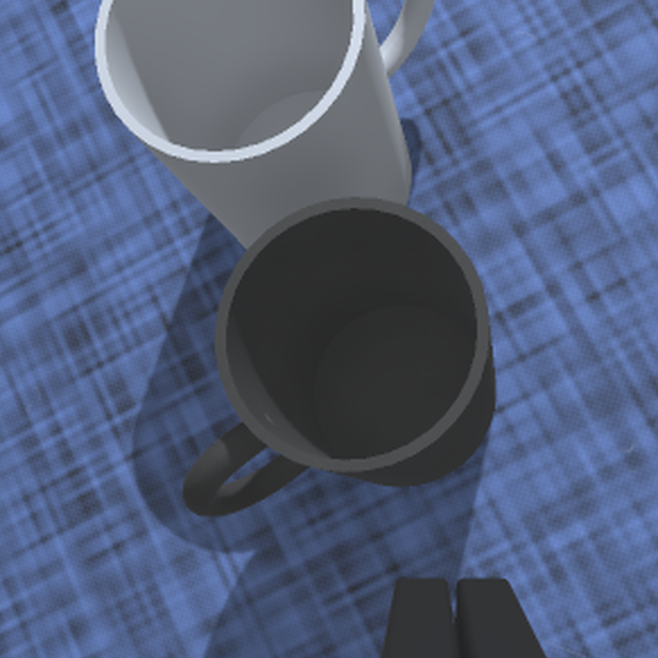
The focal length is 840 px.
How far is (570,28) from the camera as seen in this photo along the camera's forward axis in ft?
1.080

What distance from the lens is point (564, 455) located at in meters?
0.294

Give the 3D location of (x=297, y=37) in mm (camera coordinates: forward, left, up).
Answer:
(306, 10, 99)

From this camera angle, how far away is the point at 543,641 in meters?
0.282

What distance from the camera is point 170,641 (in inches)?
12.19

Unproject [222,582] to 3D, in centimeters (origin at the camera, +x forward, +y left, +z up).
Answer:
(31.0, 4.0, -9.5)

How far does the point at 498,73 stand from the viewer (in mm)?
331

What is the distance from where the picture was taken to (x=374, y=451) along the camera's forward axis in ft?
1.001

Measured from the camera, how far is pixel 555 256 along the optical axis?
0.311 m

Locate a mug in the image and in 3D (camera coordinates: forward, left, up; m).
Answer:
[349,356], at (0.315, -0.008, -0.011)

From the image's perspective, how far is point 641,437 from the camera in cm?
29.0
